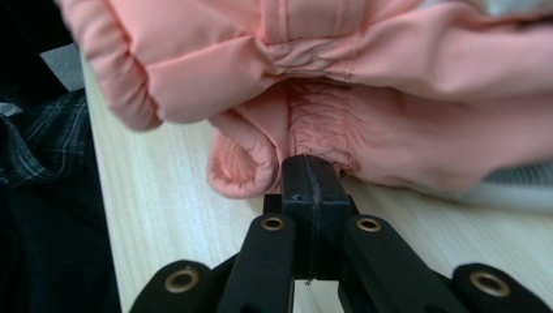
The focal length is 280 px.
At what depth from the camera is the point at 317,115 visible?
95 millimetres

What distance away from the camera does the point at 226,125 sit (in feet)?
0.29

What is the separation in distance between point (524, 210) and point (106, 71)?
0.15 metres

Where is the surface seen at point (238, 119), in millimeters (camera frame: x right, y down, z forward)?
(-12, -12, 88)

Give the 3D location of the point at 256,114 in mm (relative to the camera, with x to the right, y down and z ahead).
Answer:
(-6, -13, 88)

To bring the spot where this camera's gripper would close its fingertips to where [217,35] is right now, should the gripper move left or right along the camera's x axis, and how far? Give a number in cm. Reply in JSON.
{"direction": "left", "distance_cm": 2.3}

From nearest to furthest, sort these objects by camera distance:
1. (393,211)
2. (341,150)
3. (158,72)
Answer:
1. (158,72)
2. (341,150)
3. (393,211)

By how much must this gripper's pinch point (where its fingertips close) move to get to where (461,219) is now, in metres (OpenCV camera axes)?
(0.069, 0.020, 0.005)

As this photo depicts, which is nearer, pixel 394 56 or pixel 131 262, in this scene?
pixel 394 56

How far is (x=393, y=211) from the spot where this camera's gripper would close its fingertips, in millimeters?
47

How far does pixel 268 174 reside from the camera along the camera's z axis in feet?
0.31

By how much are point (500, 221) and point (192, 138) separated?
6.00 inches

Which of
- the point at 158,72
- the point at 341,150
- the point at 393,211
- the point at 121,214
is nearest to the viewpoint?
the point at 158,72

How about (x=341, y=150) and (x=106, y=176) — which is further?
(x=106, y=176)

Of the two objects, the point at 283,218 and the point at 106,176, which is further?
the point at 106,176

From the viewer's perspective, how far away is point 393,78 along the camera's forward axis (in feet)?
0.23

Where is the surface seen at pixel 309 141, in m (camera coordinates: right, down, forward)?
(0.012, -0.005, 0.098)

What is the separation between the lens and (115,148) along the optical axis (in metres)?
0.17

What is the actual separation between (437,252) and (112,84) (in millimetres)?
128

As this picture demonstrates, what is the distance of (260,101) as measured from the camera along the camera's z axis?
0.288 ft

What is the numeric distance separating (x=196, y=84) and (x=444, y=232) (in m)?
0.11

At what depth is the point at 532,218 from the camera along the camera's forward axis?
113mm

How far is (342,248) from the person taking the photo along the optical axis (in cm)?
7.4

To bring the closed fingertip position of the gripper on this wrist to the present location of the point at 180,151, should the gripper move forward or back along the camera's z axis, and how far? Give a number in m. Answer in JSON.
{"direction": "forward", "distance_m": 0.049}

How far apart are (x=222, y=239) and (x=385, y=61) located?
10.6 centimetres

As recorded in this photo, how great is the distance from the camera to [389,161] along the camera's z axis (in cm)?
8.9

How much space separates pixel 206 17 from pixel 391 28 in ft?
0.14
